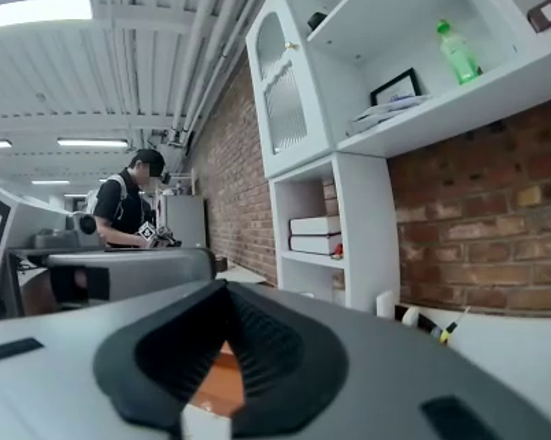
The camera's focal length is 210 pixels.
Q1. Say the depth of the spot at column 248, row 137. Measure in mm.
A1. ~1472 mm

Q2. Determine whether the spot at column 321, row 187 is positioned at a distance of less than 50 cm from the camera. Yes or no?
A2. no

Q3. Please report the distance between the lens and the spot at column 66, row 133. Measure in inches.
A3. ~81.9 in

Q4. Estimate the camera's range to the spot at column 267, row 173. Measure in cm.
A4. ~68.0 cm

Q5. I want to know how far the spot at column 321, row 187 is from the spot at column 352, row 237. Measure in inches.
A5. ~14.3 in

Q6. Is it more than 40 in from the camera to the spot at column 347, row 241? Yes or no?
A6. no

